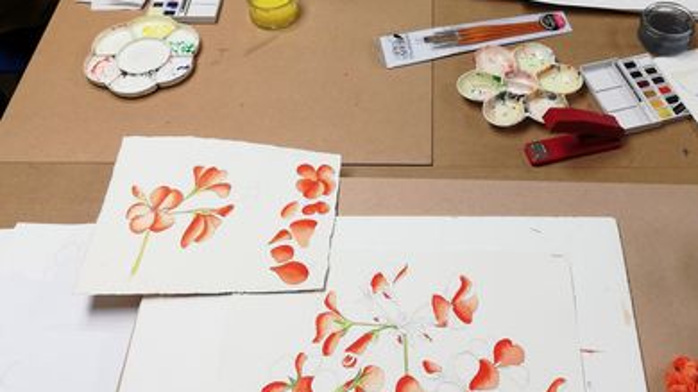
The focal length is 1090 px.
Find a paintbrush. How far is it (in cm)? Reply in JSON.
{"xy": [491, 31], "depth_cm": 161.0}
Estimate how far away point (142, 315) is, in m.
1.292
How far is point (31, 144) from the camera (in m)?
1.483
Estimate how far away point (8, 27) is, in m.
1.965
